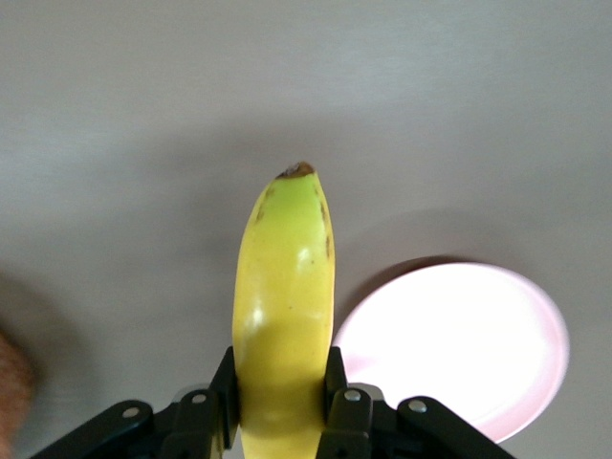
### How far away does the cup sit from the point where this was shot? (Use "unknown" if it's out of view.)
unknown

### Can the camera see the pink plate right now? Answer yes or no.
Yes.

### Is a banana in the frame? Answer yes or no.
Yes.

